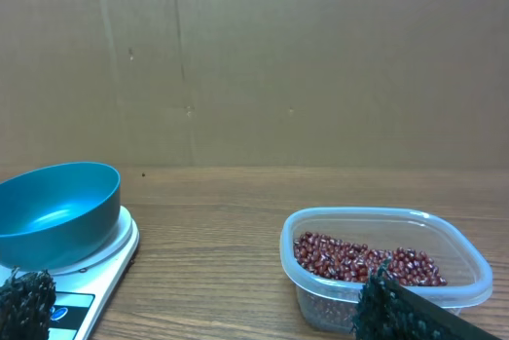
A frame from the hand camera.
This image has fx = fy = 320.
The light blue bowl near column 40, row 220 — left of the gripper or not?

Yes

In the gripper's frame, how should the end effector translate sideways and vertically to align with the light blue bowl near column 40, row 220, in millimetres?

Shift 226 millimetres left and 158 millimetres down.

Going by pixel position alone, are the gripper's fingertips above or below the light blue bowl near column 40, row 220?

In the image, the gripper's fingertips are below the light blue bowl near column 40, row 220.

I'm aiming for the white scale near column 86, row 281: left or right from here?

left

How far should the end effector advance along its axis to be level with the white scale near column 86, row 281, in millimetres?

It's 187 millimetres.

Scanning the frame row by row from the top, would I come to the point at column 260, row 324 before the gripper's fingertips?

No.

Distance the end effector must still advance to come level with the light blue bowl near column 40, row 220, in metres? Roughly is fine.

Around 0.28 metres to go.

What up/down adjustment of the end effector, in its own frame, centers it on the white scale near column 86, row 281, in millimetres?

You'd move 174 millimetres down.

